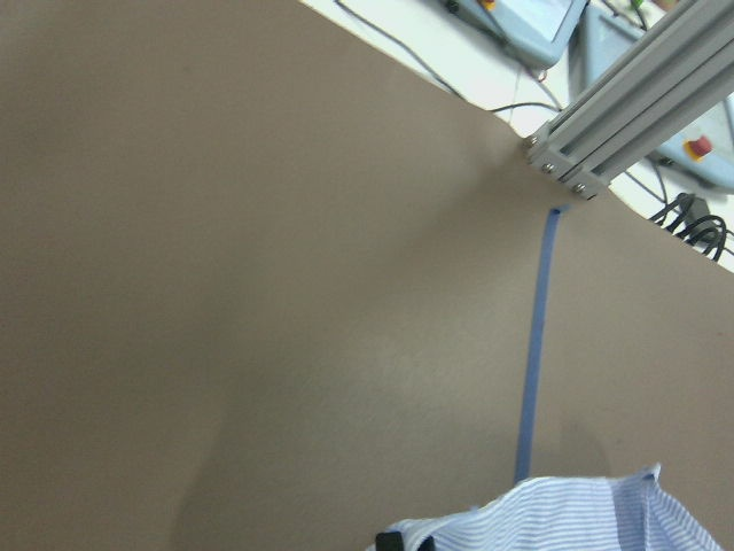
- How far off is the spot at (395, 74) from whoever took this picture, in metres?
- Around 0.404 metres
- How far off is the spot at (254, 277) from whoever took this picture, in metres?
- Around 0.286 metres
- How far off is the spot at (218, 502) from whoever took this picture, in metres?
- Around 0.233 metres
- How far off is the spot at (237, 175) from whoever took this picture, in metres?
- Around 0.309 metres
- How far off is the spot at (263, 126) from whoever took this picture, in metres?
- Around 0.331 metres
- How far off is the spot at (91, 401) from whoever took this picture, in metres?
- Around 0.229 metres
